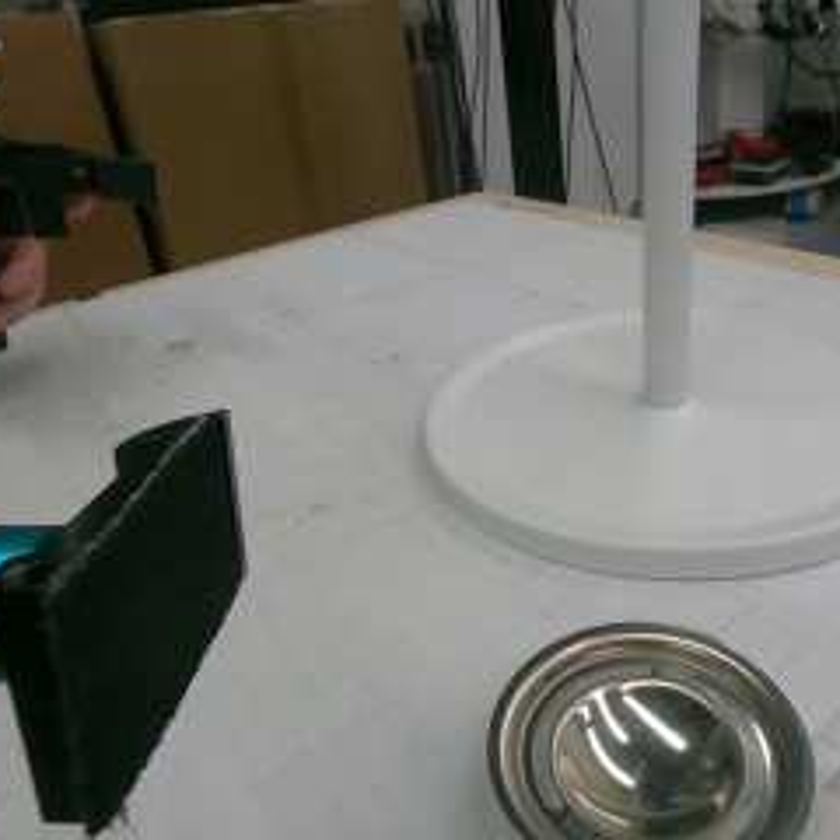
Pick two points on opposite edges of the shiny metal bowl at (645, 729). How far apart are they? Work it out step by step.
True size ≈ 7.1 cm
Edge pixels: (491, 731), (803, 731)
Size in pixels = 803 - 491 = 312 px
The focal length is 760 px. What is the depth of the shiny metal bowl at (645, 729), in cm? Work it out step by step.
Depth = focal length * true size / size in pixels = 760 * 7.1 / 312 = 17.3 cm
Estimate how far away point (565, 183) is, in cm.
156.2
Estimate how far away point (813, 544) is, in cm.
23.4
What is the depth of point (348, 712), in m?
0.209
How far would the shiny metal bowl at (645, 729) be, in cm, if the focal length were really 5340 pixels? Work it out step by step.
Depth = focal length * true size / size in pixels = 5340 * 7.1 / 312 = 121.5 cm
